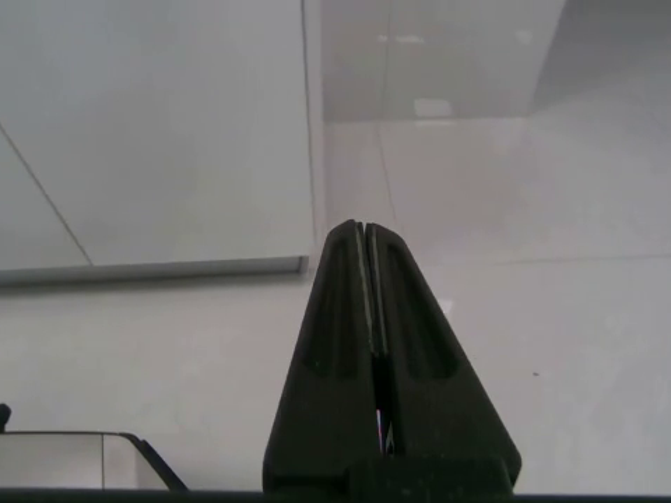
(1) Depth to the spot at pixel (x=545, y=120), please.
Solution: ~115.8 cm
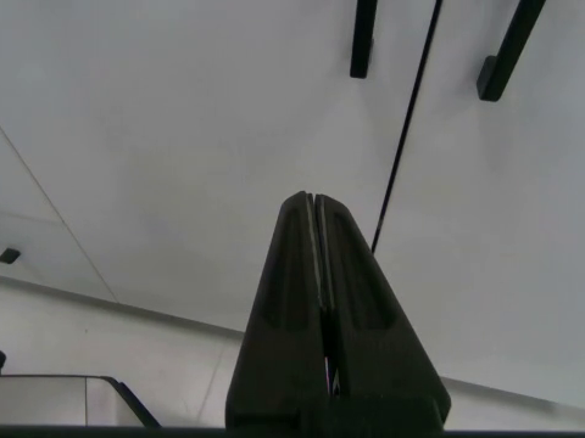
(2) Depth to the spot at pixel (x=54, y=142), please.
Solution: ~37.2 cm
